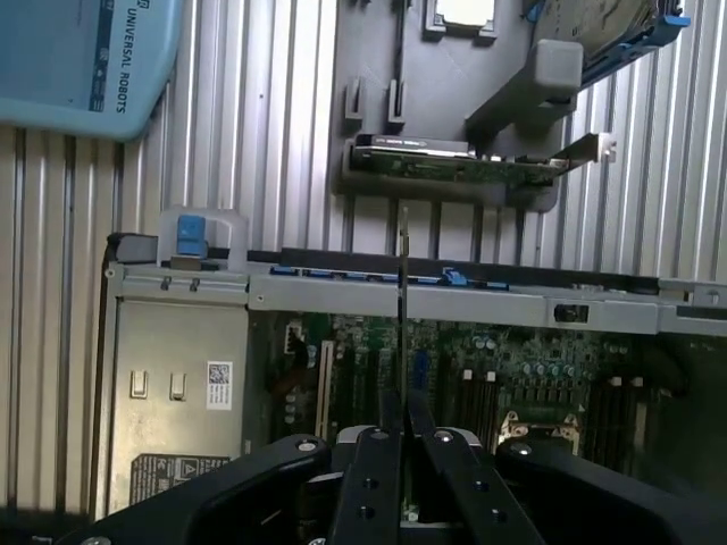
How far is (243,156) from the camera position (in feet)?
1.28

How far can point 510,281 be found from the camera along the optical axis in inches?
15.56

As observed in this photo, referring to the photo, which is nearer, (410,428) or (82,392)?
(410,428)

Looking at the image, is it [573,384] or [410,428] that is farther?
[573,384]

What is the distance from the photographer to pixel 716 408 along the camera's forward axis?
1.087 feet

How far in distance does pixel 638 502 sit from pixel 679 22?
277mm

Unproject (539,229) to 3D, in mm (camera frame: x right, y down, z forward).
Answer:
(166, -45, 419)

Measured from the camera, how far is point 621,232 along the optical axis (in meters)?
0.43

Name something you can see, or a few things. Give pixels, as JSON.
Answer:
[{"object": "ram", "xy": [403, 329]}]

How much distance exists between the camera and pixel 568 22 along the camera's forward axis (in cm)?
33.6

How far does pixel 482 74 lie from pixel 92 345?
1.371 feet

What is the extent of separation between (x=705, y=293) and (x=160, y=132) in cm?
42.2

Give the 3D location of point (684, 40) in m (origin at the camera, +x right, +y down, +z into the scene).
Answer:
(0.310, -0.229, 0.426)

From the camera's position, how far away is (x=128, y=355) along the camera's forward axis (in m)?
0.23

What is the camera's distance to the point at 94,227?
381 millimetres

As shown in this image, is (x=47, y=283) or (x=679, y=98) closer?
(x=47, y=283)

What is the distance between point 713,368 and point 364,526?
0.37 meters

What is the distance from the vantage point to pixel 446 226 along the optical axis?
1.349ft
